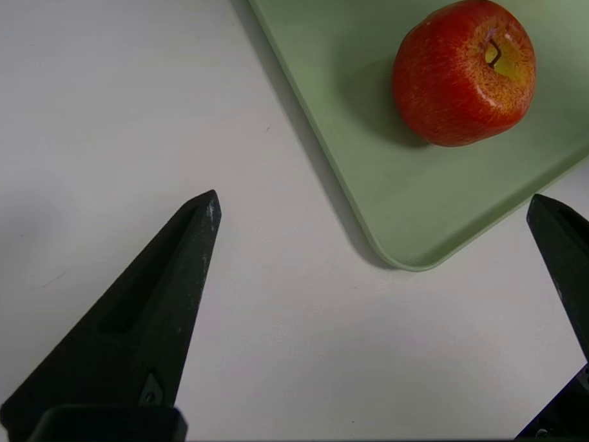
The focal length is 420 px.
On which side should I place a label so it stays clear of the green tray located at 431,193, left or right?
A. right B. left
B
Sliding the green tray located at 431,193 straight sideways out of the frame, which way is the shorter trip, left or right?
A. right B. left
A
